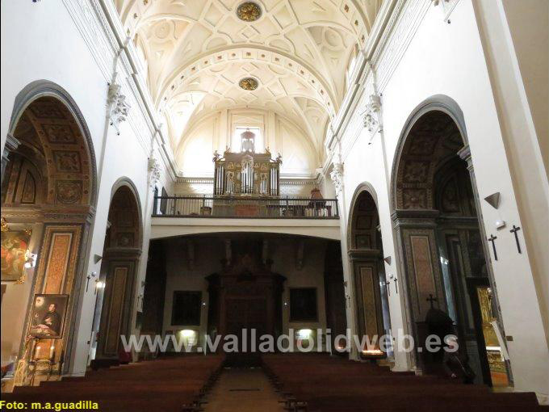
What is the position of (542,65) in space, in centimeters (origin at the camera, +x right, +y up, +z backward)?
(288, 151, -429)

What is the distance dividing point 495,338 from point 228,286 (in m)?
9.09

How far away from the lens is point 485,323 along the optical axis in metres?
8.65

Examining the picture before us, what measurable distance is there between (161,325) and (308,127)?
10.0 metres

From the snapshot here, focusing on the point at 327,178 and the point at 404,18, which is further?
the point at 327,178

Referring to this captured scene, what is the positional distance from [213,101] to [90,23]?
9488 mm

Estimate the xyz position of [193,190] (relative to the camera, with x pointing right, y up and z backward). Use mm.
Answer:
(-3528, 685, -17382)

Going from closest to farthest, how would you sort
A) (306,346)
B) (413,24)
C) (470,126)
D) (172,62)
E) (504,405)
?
(504,405), (470,126), (413,24), (172,62), (306,346)

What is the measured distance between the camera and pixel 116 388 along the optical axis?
480 cm

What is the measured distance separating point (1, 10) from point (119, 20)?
13.9 ft

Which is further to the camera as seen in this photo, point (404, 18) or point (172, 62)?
point (172, 62)

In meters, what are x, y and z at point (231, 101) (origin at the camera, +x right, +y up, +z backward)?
(-1.87, 4.53, -17.32)

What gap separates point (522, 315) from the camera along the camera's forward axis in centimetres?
440

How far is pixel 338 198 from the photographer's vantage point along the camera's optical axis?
43.7 feet

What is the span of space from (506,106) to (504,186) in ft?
3.05

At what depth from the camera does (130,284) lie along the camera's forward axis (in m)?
11.1

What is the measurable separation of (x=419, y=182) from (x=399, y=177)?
46 centimetres

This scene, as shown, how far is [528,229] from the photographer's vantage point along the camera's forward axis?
431 centimetres

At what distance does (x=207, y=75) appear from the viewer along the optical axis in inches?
584

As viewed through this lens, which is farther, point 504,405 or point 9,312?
point 9,312

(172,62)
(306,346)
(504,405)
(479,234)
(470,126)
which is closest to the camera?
(504,405)

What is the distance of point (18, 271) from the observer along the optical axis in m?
8.68

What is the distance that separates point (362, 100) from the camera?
10487 mm
